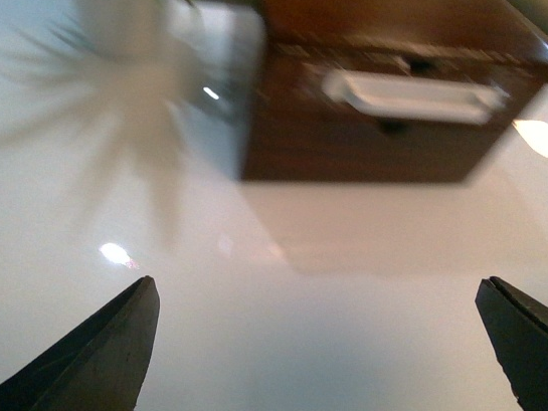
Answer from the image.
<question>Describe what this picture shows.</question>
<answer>A blurry view from a gripper shows a dark brown wooden box-like object with a white handle on a shiny white surface, with a pale object at the upper left and two dark gripper fingers at the lower edges.</answer>
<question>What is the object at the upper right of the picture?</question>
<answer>It is a dark brown, box-like wooden object with a white handle on its front.</answer>
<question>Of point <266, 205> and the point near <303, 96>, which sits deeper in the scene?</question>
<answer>Point <266, 205></answer>
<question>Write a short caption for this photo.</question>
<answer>A gripper faces a dark wooden box with a white handle on a glossy white surface.</answer>
